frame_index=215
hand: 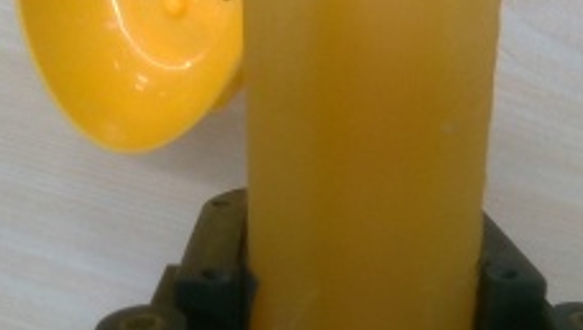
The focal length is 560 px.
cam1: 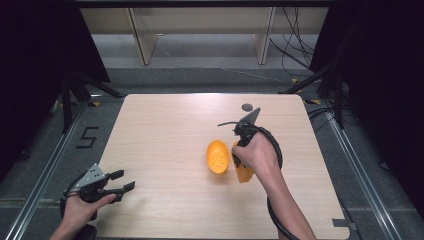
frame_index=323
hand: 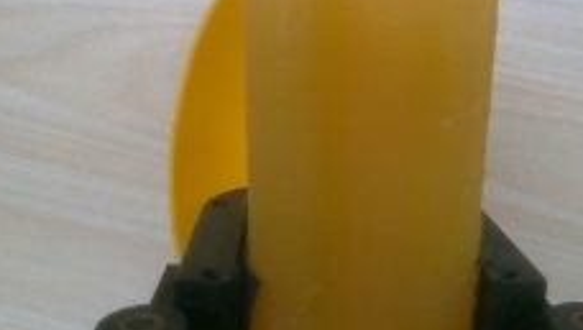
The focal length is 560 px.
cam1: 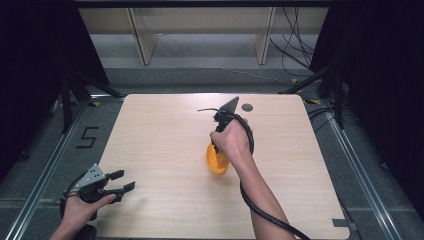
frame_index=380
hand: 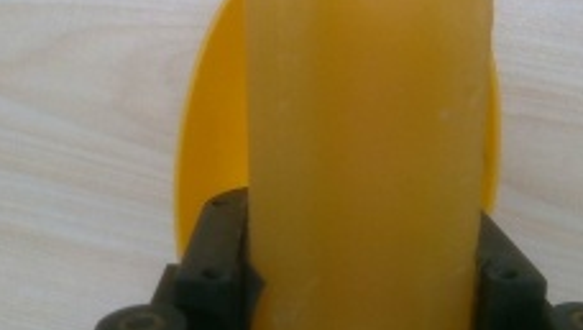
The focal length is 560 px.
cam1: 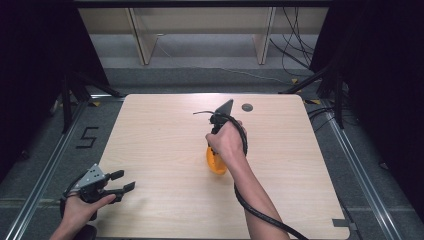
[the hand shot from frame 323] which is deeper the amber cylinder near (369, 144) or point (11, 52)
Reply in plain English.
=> Comparing how far the amber cylinder near (369, 144) and point (11, 52) are from the camera, the farther is point (11, 52).
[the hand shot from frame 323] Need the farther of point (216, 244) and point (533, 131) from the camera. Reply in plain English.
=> Between point (216, 244) and point (533, 131), the more distant from the lens is point (533, 131).
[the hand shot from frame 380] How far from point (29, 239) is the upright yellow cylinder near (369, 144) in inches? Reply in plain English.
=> In the real scene, the upright yellow cylinder near (369, 144) and point (29, 239) are separated by 7 in, point to point.
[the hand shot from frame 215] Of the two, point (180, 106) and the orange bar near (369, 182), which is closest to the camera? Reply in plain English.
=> Checking point (180, 106) against the orange bar near (369, 182), the one with less depth is the orange bar near (369, 182).
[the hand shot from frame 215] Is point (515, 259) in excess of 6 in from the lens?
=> no
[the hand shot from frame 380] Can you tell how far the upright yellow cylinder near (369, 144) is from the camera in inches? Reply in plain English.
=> The distance from the camera to the upright yellow cylinder near (369, 144) comes out to 3 in.
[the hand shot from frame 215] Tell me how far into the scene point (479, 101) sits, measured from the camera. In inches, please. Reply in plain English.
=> Relative to the camera, point (479, 101) sits at a depth of 3 in.
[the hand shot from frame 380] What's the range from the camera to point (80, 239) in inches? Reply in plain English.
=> Point (80, 239) sits 8 in from the camera.
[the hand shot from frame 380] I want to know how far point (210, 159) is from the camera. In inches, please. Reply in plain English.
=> Point (210, 159) sits 6 in from the camera.
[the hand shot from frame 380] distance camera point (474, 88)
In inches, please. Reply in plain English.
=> The estimated depth of point (474, 88) from the camera is 3 in.
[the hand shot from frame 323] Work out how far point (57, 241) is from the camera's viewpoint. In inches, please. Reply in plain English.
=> Measured from the camera, point (57, 241) is 9 in away.
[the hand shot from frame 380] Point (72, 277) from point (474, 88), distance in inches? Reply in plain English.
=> The estimated distance from point (474, 88) to point (72, 277) is 7 in.
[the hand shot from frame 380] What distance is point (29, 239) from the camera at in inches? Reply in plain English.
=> The image puts point (29, 239) at a depth of 8 in.
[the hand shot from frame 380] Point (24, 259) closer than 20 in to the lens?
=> yes
